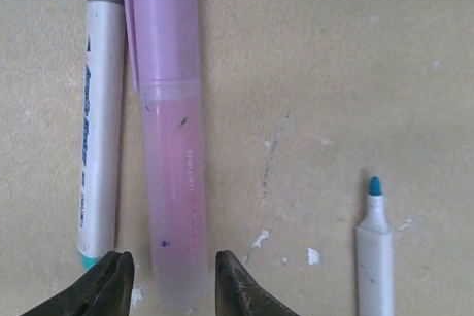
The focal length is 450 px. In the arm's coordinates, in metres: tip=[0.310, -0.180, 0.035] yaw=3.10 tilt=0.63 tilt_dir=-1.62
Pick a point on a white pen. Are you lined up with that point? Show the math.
White pen: at (376, 311)
Going straight down, the gripper lands at: (174, 257)
Offset right in the picture ≈ 0.077 m
Offset up in the picture ≈ -0.028 m
Picture right, in the arm's axes = (cos(yaw), sin(yaw)) = (cos(3.10), sin(3.10)) = (-0.999, 0.042)
Picture up, in the arm's axes = (-sin(yaw), cos(yaw)) = (-0.042, -0.999)
Move = offset right × picture right + offset up × picture up = 0.077 × (-0.999, 0.042) + (-0.028) × (-0.042, -0.999) = (-0.076, 0.031) m
Goal = tip + move = (0.310, -0.180) + (-0.076, 0.031) = (0.234, -0.149) m
Length of the move = √((-0.076)² + 0.031²) = 0.082 m
Lined up (within 0.02 m)? 0.082 ≥ 0.02, so no
